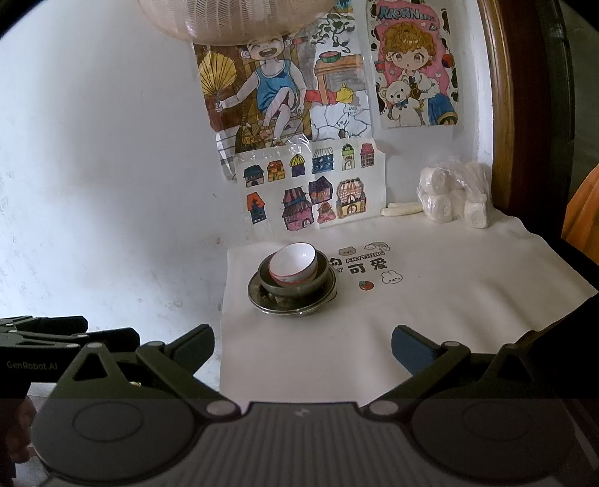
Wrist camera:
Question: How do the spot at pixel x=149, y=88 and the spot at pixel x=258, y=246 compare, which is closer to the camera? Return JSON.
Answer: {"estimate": "spot at pixel x=149, y=88"}

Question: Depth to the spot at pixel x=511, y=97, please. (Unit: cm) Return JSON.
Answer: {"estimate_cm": 48.0}

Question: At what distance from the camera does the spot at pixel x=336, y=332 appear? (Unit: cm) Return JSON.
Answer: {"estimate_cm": 44.1}

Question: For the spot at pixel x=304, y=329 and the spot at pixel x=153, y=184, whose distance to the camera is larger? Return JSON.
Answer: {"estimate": "spot at pixel x=153, y=184"}

